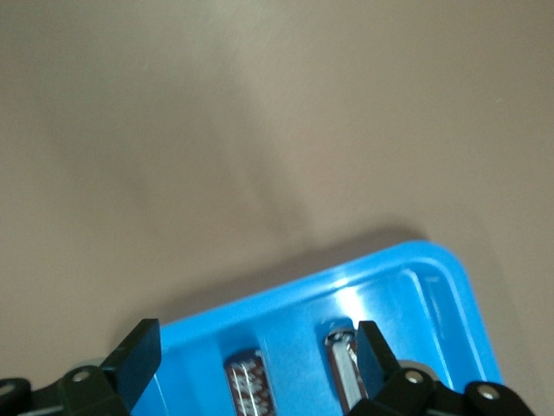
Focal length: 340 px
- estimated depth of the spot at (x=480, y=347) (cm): 22.9
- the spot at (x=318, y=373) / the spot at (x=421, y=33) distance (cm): 27.5
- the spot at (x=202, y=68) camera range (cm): 25.5
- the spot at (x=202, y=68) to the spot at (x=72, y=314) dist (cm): 21.3
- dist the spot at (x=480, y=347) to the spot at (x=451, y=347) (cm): 2.2
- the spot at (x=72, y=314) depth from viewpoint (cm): 25.4
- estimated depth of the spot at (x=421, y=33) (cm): 25.9
